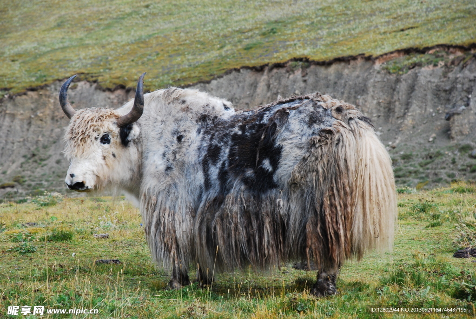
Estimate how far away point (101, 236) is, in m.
15.250
